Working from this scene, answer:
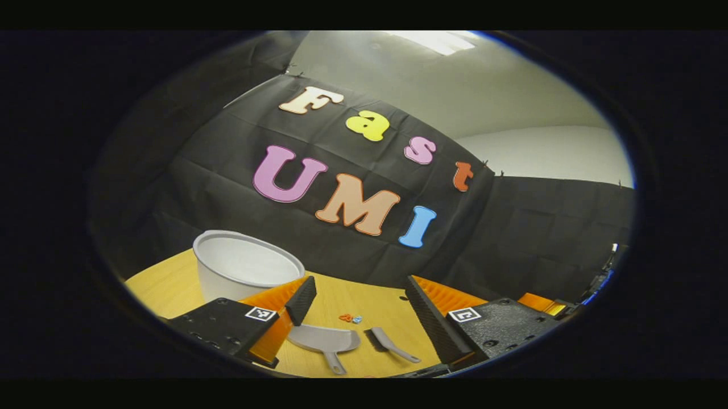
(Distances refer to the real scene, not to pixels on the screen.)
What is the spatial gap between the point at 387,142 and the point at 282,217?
0.582m

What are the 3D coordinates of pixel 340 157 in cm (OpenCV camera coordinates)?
(-9.5, -23.0, 72.1)

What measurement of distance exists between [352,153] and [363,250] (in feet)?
1.570

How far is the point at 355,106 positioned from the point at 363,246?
727 mm

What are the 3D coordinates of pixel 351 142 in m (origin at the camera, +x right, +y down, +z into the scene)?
(-0.054, -0.307, 0.723)

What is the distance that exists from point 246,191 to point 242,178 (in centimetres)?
7.3

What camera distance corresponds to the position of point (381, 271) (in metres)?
0.790

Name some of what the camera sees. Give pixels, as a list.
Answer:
- small broom (390,345)
- round white plastic garbage bin (247,266)
- dustpan (325,340)
- pale wood-grain worktop (364,298)

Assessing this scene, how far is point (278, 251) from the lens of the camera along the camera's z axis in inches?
13.36

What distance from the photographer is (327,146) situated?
0.710 metres

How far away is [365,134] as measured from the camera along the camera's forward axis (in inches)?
28.45

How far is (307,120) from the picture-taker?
691 millimetres

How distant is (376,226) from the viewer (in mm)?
767

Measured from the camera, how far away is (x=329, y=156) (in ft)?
2.341

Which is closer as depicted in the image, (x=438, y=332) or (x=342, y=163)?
(x=438, y=332)

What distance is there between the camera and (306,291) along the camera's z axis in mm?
115

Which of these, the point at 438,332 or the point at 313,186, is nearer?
the point at 438,332
